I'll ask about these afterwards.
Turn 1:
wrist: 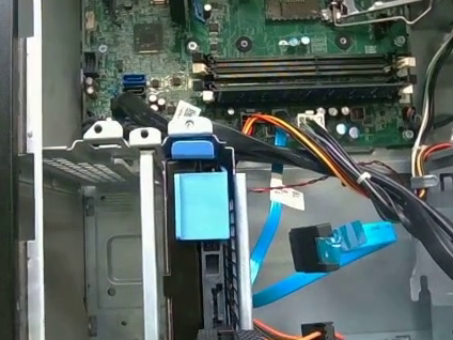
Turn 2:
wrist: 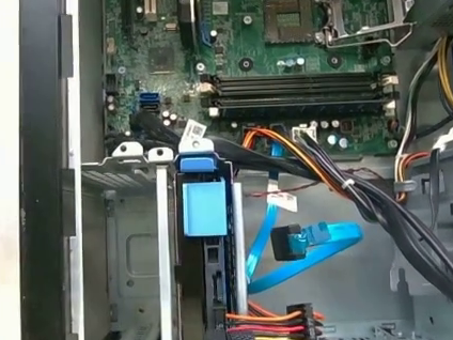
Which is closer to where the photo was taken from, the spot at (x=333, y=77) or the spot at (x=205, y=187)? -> spot at (x=205, y=187)
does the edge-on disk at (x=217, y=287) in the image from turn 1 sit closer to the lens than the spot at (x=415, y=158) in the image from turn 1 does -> Yes
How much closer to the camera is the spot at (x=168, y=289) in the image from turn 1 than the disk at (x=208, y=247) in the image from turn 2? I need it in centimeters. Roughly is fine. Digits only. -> 5
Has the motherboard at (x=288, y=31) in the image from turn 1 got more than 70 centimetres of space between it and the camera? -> No
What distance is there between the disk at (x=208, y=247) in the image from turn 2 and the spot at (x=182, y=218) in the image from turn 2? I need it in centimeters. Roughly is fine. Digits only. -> 2
